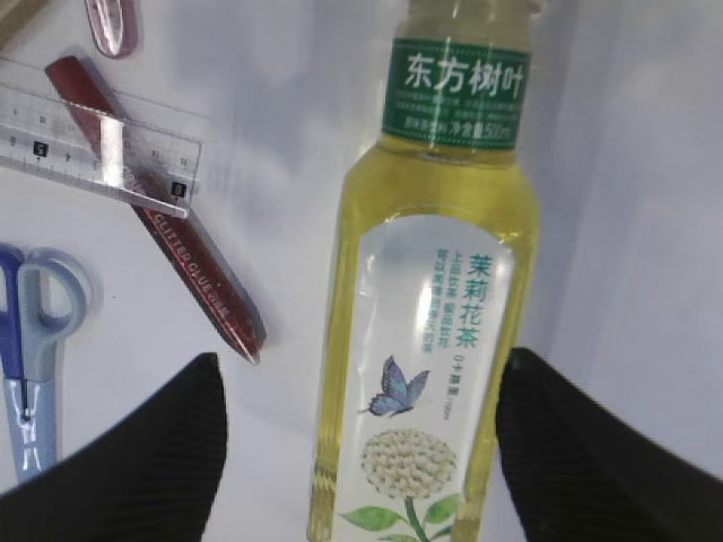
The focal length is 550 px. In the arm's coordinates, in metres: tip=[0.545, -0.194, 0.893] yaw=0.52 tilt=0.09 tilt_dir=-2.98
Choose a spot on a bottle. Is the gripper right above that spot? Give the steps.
Bottle: pixel (435, 294)
Going straight down, the gripper lands at: (368, 287)
Error right in the image ≈ 0.019 m
Error up in the image ≈ -0.001 m
Image right, in the arm's axes = (cos(yaw), sin(yaw)) = (cos(0.52), sin(0.52)) = (0.868, 0.497)
Image up, in the arm's axes = (-sin(yaw), cos(yaw)) = (-0.497, 0.868)
Move = error right × image right + error up × image up = 0.019 × (0.868, 0.497) + (-0.001) × (-0.497, 0.868) = (0.017, 0.009) m
Goal = tip + move = (0.545, -0.194) + (0.017, 0.009) = (0.562, -0.185) m
Distance to move = √(0.017² + 0.009²) = 0.019 m
Lined up (within 0.02 m)? 0.019 < 0.02, so yes
